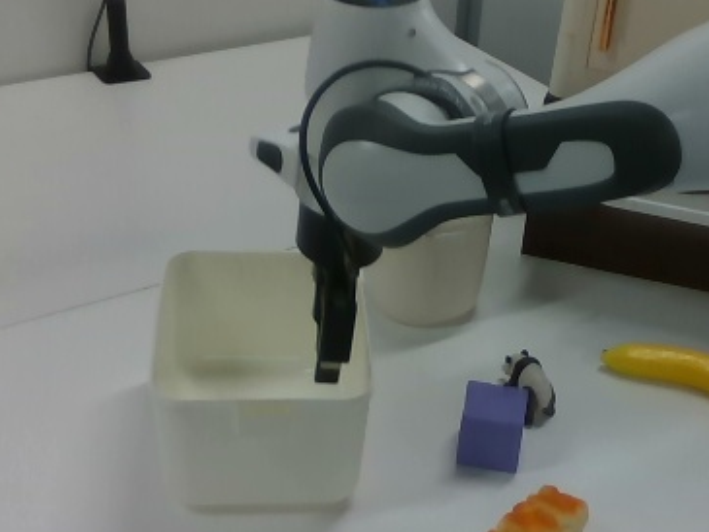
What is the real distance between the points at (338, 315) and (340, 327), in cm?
1.4
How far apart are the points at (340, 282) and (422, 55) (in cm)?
22.1
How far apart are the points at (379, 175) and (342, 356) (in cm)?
25.3
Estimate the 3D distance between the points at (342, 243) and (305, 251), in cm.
3.7
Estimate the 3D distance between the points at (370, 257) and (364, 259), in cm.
0.6
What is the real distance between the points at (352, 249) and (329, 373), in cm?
12.1
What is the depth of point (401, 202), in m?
0.775
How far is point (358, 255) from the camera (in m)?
0.968
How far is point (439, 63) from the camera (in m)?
0.843
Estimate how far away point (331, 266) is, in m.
0.972
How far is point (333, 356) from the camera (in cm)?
98.6
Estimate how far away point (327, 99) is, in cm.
87.6
